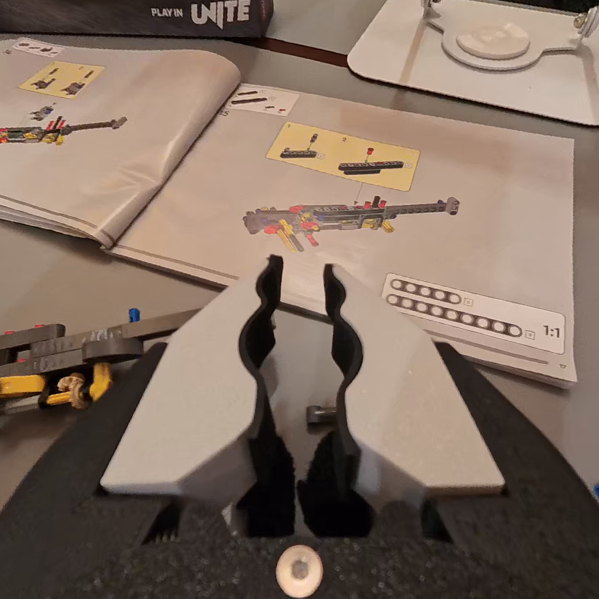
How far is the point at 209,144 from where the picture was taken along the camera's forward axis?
288 mm

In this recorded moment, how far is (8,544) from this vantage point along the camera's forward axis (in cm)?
5.6

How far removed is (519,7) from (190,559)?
1.722 ft

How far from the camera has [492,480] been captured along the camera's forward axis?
6.3 cm

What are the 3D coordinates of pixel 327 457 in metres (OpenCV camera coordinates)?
(0.013, 0.073, 0.174)

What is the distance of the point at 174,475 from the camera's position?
65mm

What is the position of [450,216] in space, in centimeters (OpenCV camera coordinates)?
(9.7, -5.3, 24.3)

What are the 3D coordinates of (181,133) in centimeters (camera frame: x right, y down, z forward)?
(-8.4, -11.9, 28.0)

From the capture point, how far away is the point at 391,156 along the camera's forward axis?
275mm

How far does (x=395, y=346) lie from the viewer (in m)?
0.092

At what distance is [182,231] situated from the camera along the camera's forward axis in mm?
245

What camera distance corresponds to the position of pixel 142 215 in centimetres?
25.3

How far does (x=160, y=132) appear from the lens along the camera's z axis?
11.13 inches
